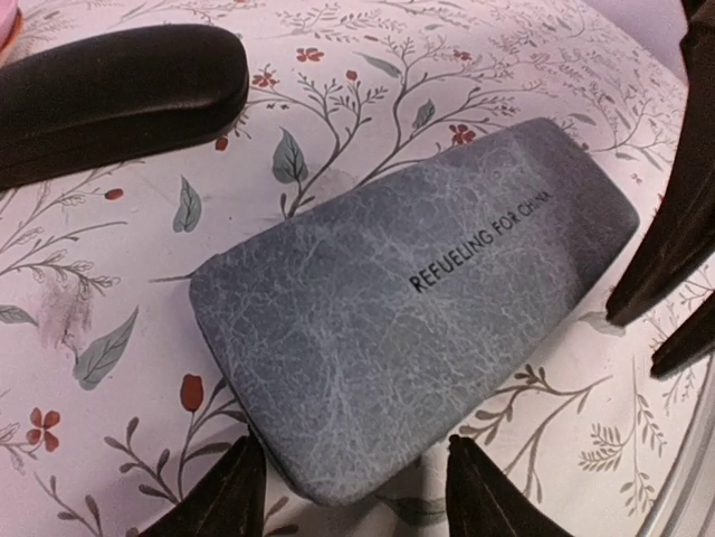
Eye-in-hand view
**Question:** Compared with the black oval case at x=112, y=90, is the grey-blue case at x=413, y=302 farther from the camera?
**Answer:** no

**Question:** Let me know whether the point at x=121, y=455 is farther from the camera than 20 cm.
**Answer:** no

